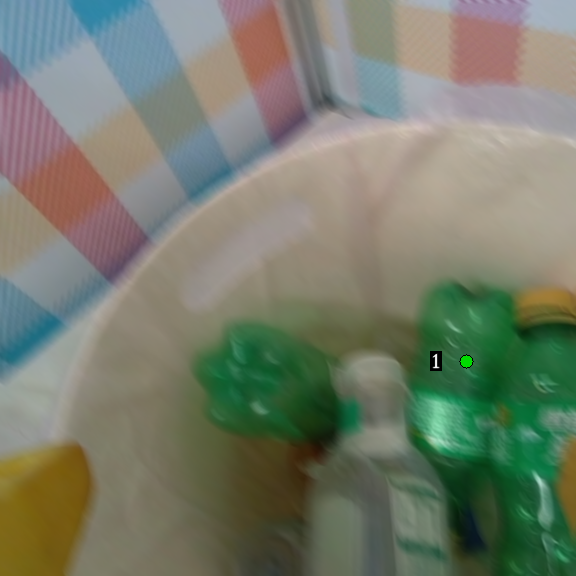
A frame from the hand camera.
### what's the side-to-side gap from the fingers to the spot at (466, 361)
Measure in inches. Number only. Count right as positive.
+3.3

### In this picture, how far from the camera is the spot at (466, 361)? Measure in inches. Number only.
10.6

